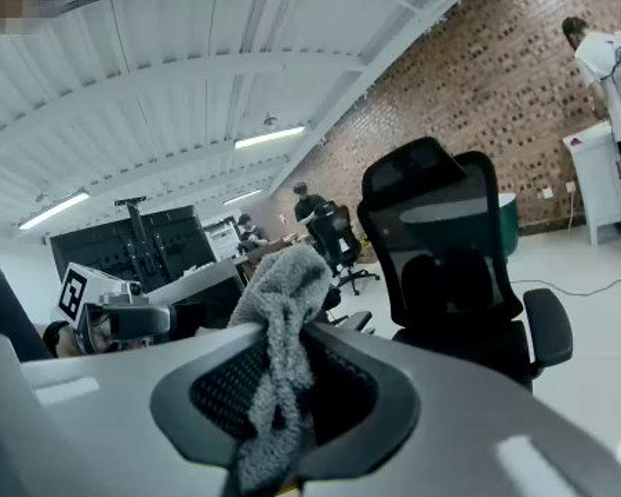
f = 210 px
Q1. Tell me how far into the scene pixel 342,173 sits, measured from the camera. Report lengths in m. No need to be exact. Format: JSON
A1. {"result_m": 3.7}

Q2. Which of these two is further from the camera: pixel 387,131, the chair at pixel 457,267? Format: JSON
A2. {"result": "pixel 387,131"}

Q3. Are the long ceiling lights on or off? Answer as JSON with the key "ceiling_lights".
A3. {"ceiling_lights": "on"}

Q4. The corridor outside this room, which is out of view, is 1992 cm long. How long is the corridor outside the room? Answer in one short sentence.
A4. The corridor is 1992 cm long.

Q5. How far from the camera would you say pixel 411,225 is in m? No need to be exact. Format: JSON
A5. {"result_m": 0.7}

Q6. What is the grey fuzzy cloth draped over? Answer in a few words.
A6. A black mesh-like frame

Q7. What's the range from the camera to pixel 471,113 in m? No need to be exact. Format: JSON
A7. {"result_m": 1.7}

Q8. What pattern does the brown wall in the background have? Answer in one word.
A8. Brick

